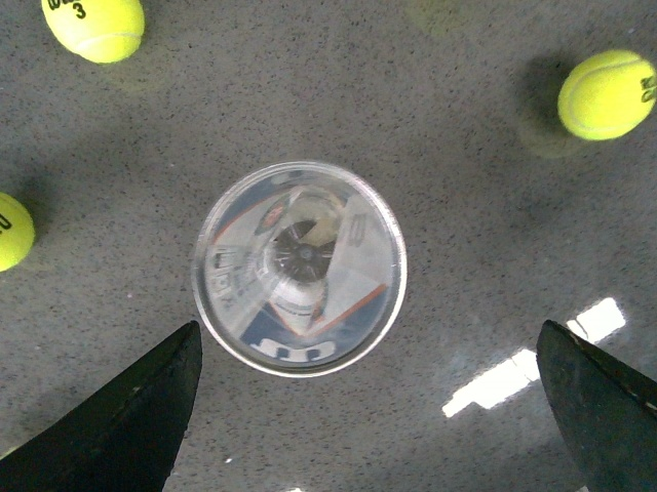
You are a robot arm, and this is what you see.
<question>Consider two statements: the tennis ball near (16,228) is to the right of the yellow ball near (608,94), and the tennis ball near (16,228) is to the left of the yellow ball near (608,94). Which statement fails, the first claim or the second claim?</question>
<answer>the first claim</answer>
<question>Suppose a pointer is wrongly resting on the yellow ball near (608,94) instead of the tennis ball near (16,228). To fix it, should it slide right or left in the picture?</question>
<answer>left</answer>
